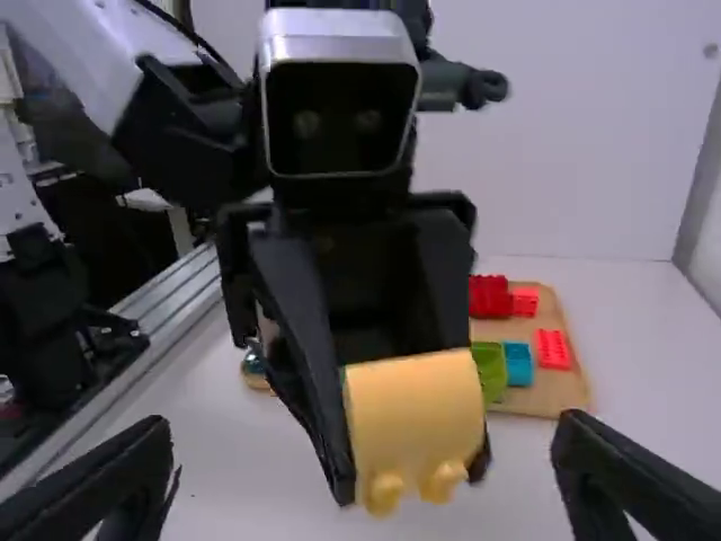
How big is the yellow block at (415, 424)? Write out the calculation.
Physical size ≈ 3.7 cm
Edge pixels: (407, 356), (425, 499)
Size in pixels = √((425 − 407)² + (499 − 356)²) = 144 px
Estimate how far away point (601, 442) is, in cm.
7.6
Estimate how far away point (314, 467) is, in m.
0.394
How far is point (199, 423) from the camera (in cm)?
45.1
